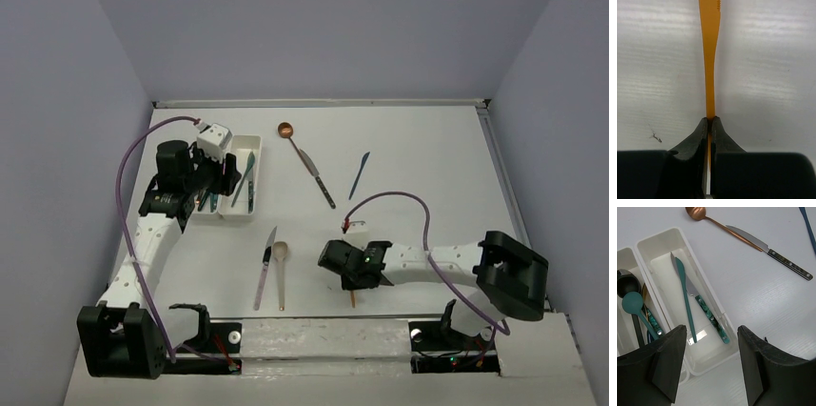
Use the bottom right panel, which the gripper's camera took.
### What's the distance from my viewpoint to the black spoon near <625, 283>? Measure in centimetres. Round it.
32 cm

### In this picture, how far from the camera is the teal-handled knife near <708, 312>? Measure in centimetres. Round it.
33 cm

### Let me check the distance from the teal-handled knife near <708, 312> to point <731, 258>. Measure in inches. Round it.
6 in

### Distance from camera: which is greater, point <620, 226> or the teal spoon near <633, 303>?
point <620, 226>

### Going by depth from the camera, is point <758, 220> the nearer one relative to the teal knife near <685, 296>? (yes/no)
no

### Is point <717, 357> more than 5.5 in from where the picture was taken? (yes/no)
yes

